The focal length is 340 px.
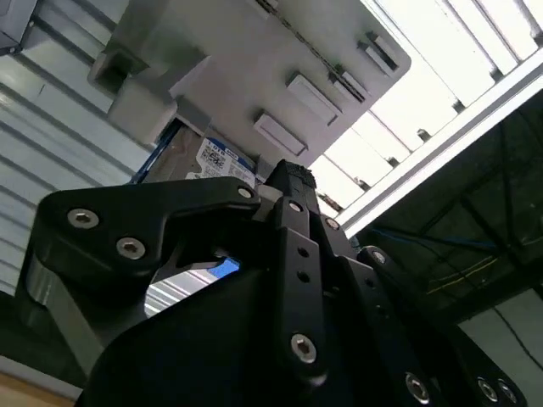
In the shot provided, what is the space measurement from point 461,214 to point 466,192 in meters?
0.09

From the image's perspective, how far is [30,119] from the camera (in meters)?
0.34

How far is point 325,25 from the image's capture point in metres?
0.28

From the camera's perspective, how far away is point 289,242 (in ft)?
0.30

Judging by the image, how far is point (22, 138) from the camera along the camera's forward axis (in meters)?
0.35

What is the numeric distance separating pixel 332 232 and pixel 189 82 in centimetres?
21.5

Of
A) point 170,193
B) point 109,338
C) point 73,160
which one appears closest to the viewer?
point 109,338

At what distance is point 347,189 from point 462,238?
1.21 metres

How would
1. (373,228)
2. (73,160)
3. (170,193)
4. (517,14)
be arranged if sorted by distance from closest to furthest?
(170,193) → (517,14) → (73,160) → (373,228)

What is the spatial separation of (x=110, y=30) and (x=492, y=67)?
34.5cm

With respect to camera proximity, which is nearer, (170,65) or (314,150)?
(170,65)

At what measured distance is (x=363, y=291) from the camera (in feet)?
0.29

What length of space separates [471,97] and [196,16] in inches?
10.35

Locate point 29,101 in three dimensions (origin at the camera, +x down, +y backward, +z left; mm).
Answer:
(-100, -329, 238)

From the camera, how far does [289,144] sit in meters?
0.33

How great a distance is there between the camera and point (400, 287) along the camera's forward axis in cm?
10.5

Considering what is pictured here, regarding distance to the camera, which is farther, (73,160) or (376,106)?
(73,160)

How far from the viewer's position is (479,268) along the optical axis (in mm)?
1459

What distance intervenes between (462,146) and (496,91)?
57 millimetres

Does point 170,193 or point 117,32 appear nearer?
point 170,193

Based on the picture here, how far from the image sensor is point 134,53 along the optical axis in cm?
29.7

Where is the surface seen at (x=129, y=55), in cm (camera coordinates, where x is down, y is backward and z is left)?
(-12.9, -29.3, 12.3)

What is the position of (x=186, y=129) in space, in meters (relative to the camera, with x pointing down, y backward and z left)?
(-0.063, -0.291, 0.072)
